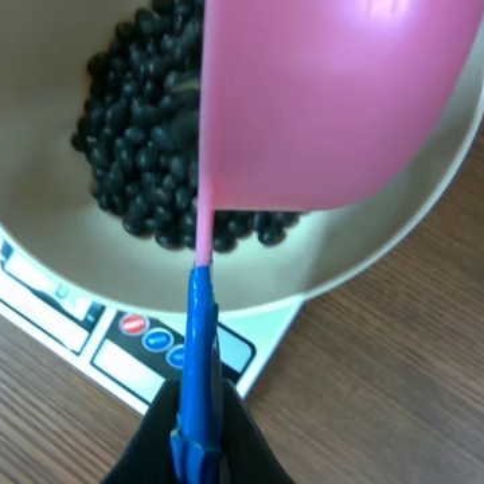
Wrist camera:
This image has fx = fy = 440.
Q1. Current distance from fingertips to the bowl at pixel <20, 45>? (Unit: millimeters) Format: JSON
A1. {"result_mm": 147}

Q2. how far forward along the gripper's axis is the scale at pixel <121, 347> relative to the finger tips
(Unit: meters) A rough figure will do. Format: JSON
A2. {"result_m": 0.10}

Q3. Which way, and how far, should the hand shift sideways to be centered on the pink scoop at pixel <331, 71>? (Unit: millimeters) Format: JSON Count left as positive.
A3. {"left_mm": -24}

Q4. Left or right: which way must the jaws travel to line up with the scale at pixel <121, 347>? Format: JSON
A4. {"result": "left"}

